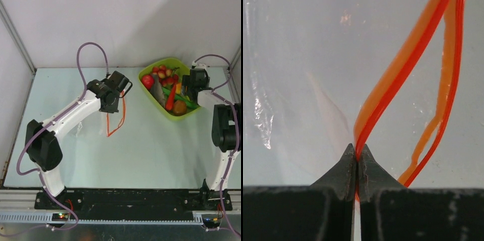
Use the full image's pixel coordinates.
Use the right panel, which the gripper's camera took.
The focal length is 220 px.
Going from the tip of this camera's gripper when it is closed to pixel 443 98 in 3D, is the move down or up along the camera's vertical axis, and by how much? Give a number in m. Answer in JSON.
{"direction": "up", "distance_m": 0.048}

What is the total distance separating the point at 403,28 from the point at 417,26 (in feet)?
0.053

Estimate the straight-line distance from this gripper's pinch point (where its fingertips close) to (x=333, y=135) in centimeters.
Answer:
17.3

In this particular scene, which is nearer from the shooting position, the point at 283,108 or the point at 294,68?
the point at 294,68

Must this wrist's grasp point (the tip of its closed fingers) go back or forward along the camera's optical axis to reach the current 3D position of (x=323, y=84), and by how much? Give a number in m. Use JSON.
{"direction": "forward", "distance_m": 0.147}

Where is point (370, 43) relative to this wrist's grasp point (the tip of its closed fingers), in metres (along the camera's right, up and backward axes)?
(0.012, 0.116, -0.123)

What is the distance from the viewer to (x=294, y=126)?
32.0 centimetres

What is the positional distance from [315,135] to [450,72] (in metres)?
0.204

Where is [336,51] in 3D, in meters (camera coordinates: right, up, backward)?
(-0.035, 0.090, -0.280)

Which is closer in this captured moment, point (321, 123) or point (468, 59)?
point (468, 59)

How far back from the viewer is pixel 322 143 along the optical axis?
32.4 cm

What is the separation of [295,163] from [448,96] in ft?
0.805

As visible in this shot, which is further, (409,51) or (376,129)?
(376,129)

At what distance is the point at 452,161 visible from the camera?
0.307 metres

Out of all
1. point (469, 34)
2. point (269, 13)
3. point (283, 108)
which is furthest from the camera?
point (283, 108)

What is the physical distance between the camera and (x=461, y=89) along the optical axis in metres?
0.276

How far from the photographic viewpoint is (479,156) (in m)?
0.300

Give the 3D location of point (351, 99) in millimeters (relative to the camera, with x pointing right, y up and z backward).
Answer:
(-16, 29, -297)

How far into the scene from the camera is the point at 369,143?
31.4 centimetres

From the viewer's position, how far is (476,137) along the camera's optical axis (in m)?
0.292

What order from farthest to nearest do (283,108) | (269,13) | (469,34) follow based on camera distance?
(283,108) → (269,13) → (469,34)

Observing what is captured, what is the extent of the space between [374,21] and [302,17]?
0.092 metres

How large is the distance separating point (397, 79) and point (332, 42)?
96 millimetres

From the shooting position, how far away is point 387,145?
0.312 meters

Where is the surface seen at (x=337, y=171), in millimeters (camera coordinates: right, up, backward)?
(-11, -22, -95)

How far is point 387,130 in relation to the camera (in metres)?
0.304

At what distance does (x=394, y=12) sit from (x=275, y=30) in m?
0.156
